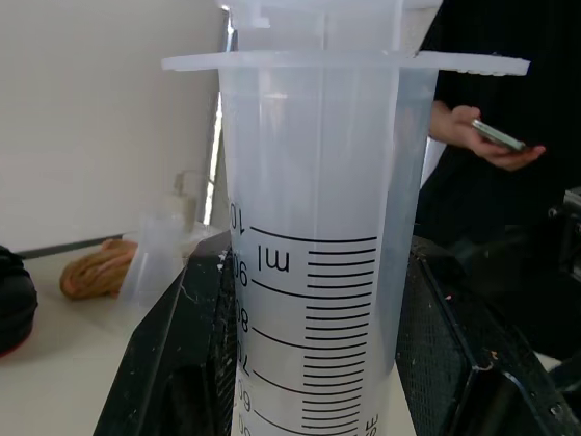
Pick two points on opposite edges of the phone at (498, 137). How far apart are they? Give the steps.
True size ~ 8.8 cm
Edge pixels: (472, 124), (523, 149)
Apparent size = sqrt((523 - 472)**2 + (149 - 124)**2) = 57 px
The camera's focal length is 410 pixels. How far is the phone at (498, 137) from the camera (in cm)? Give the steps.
Distance from the camera = focal length * true size / apparent size = 410 * 8.8 / 57 = 63.3 cm
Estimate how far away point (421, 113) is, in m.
0.066
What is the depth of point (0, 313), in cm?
34.2
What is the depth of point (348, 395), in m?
0.078
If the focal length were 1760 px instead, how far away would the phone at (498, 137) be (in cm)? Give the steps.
Distance from the camera = focal length * true size / apparent size = 1760 * 8.8 / 57 = 271.7 cm
